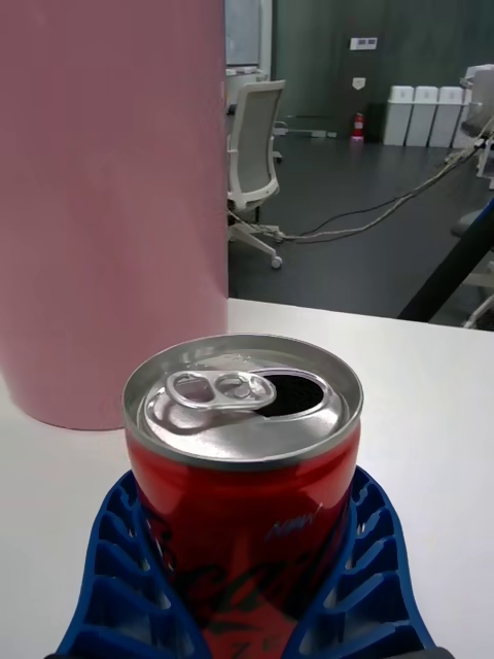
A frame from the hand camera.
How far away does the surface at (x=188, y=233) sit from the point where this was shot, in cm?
It's roughly 19.0 cm from the lens.
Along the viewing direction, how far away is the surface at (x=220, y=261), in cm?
The surface at (x=220, y=261) sits about 23.0 cm away.
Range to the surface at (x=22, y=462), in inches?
Roughly 8.3 in.
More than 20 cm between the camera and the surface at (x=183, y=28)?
no
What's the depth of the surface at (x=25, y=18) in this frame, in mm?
Maybe 121 mm.
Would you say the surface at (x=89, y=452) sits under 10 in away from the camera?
yes
